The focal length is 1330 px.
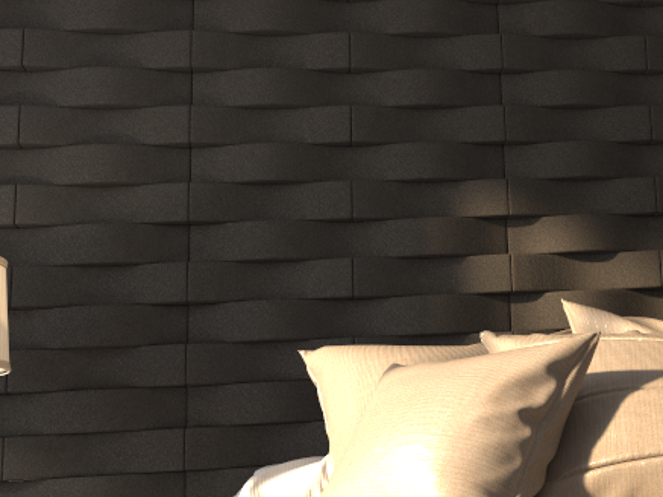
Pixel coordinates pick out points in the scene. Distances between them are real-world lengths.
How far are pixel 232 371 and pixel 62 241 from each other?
1.70 feet

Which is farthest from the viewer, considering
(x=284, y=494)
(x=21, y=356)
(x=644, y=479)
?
(x=21, y=356)

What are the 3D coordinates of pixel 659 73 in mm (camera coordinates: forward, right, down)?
(3567, 889, -477)

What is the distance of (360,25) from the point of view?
3.58 metres

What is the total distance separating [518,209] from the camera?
3.46m

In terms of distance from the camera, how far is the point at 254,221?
3.45 metres

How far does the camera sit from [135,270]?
3.45 m

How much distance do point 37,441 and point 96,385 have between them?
177mm

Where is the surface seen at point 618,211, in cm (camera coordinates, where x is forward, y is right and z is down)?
(348, 75, -9)

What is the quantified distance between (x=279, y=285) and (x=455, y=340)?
1.51 feet

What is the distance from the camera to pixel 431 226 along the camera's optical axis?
3.45m

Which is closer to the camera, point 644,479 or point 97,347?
point 644,479

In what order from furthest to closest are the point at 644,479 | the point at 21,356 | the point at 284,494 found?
the point at 21,356, the point at 284,494, the point at 644,479

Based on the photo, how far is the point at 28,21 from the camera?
3.56 metres

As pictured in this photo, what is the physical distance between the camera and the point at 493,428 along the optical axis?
2296mm

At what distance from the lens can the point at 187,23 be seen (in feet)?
11.7

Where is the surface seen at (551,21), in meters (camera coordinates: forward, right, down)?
(3.55, 0.59, -0.61)

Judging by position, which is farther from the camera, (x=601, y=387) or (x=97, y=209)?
(x=97, y=209)

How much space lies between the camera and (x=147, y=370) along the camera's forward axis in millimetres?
3400

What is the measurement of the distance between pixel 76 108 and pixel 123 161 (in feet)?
0.61

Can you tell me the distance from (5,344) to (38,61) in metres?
0.89

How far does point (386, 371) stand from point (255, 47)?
120cm

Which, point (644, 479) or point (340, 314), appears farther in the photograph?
point (340, 314)
